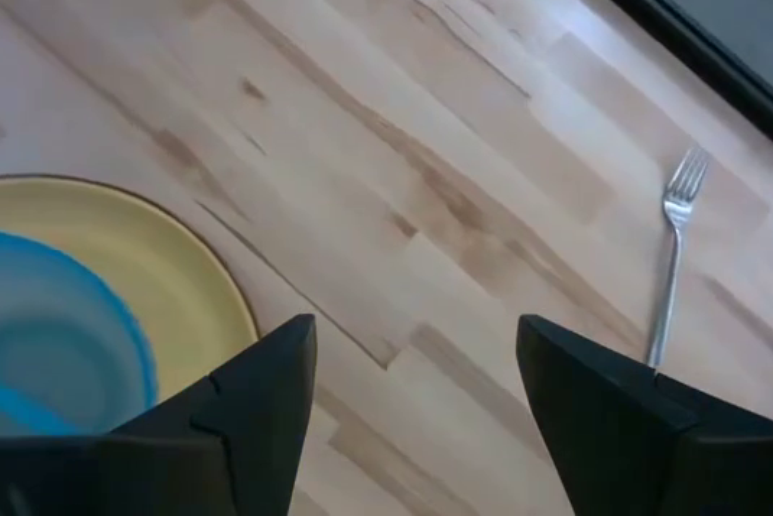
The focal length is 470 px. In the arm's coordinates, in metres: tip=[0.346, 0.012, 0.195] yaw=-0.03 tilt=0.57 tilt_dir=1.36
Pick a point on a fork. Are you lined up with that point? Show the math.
Fork: pixel (678, 214)
Going straight down, the gripper lands at: (365, 345)
Offset right in the picture ≈ 0.268 m
Offset up in the picture ≈ 0.109 m
Picture right, in the arm's axes = (cos(yaw), sin(yaw)) = (cos(-0.03), sin(-0.03)) = (1.000, -0.030)
Picture up, in the arm's axes = (-sin(yaw), cos(yaw)) = (0.030, 1.000)
Move = offset right * picture right + offset up * picture up = 0.268 * (1.000, -0.030) + 0.109 * (0.030, 1.000) = (0.271, 0.101) m
Goal = tip + move = (0.346, 0.012) + (0.271, 0.101) = (0.617, 0.113) m
Distance to move = sqrt(0.271^2 + 0.101^2) = 0.289 m
Lined up (within 0.02 m)? 0.289 >= 0.02, so no
